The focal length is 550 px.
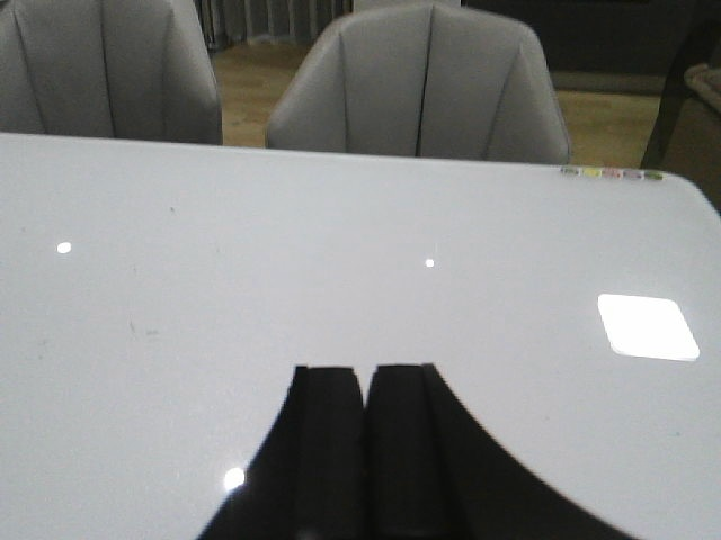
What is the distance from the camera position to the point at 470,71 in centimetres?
89.4

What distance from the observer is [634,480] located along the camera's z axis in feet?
1.326

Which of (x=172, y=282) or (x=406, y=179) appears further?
(x=406, y=179)

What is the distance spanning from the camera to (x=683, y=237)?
65.5 cm

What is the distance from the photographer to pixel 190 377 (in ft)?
1.542

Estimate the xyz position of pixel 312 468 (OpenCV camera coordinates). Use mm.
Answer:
(-6, 30, 80)

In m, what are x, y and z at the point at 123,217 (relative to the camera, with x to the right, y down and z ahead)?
(-0.277, -0.047, 0.661)

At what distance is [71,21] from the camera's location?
1050mm

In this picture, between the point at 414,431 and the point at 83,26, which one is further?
the point at 83,26

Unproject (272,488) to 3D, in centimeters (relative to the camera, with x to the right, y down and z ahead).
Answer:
(-1.1, 3.1, 7.4)

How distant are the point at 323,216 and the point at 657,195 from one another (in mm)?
439

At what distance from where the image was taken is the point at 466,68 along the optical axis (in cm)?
89.5

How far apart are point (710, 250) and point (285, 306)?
48.5cm

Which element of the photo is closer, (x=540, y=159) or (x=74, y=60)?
(x=540, y=159)

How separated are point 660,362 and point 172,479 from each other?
41.7 centimetres

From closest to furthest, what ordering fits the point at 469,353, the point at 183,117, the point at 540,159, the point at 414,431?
1. the point at 414,431
2. the point at 469,353
3. the point at 540,159
4. the point at 183,117

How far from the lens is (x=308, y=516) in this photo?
7.0cm

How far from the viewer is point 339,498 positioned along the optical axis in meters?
0.074

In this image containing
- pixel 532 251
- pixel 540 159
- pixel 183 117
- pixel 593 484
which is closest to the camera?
pixel 593 484

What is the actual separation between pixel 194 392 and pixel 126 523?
0.111m

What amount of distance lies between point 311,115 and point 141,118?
1.356 feet

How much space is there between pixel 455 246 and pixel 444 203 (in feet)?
0.310

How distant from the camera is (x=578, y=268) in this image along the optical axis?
60.4 centimetres
